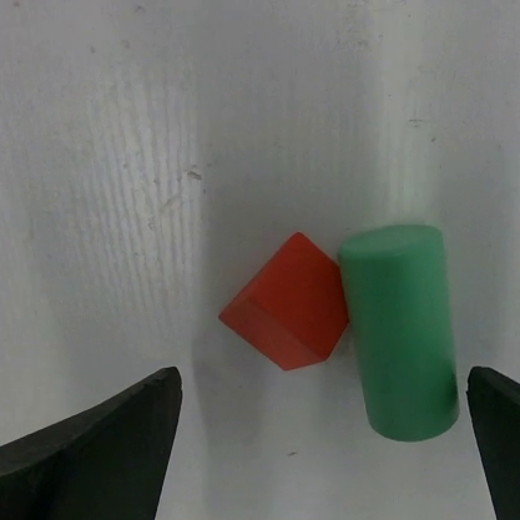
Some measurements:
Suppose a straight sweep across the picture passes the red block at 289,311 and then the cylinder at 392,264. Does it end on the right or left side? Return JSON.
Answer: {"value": "right"}
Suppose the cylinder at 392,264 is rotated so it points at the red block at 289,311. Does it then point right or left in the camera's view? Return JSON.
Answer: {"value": "left"}
